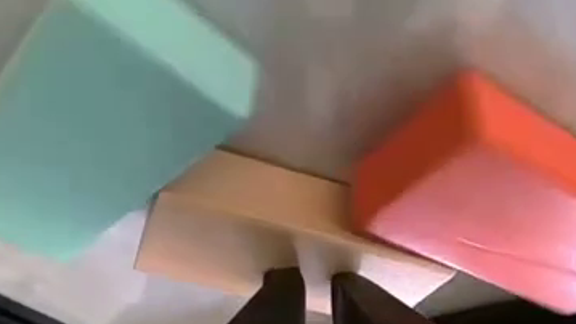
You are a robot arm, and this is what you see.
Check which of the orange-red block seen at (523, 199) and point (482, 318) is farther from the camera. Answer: point (482, 318)
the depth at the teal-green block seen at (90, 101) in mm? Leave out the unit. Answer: 74
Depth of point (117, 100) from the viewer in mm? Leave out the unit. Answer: 73
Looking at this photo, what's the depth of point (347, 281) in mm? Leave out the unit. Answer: 94
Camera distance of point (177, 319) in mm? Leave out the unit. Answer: 162
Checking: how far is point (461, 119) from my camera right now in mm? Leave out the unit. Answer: 81
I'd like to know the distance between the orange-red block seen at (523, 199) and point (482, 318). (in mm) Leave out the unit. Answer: 80
